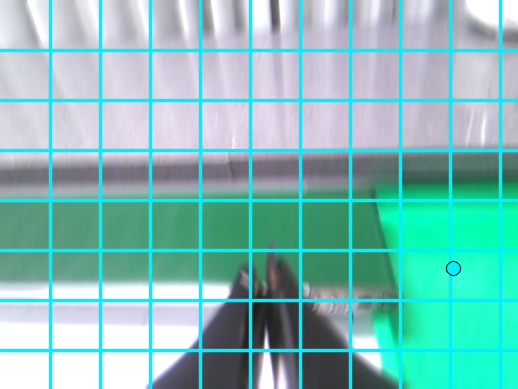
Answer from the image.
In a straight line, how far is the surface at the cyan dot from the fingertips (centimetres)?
40.7

